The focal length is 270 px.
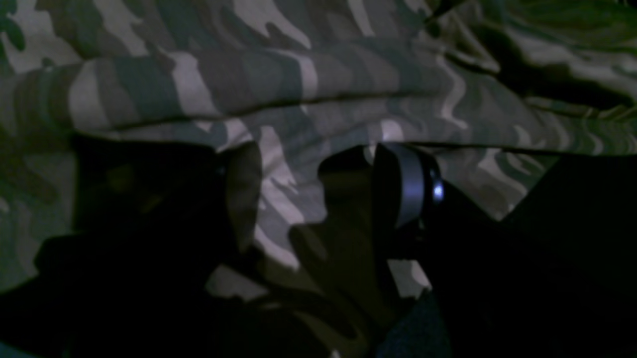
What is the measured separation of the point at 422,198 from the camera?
0.07 meters

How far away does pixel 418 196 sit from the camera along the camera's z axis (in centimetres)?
7.4

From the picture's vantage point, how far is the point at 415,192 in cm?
7.3

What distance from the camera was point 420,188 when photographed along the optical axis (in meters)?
0.07
